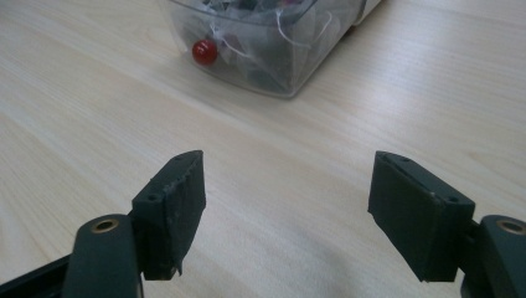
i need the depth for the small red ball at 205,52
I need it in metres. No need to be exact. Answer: roughly 0.18 metres
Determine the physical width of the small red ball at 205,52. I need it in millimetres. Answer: roughly 17 millimetres
